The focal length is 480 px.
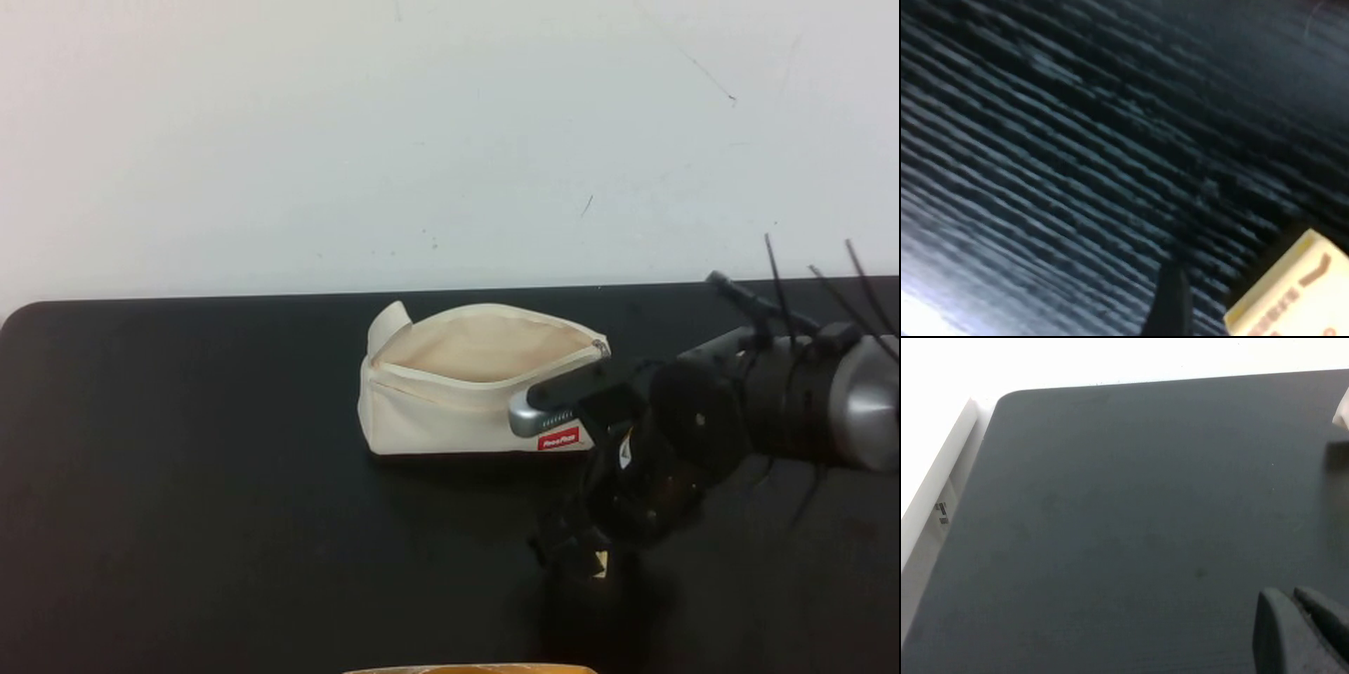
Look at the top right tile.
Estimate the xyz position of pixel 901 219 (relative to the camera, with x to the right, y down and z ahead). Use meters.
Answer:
(-0.060, 0.014, 0.131)

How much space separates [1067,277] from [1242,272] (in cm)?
4.6

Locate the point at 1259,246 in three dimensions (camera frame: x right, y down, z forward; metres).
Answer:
(0.035, 0.021, 0.127)

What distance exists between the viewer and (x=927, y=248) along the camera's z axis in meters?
0.13

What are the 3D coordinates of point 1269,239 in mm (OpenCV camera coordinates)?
(37, 18, 126)

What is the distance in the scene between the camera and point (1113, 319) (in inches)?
5.16

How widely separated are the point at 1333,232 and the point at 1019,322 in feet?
0.28

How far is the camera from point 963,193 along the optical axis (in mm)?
129

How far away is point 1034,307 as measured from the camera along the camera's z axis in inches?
5.20

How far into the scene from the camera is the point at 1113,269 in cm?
12.9

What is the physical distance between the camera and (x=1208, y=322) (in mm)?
130

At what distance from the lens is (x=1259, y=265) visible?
127mm

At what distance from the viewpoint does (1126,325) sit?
0.13 metres

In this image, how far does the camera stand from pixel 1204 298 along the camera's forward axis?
12.9cm
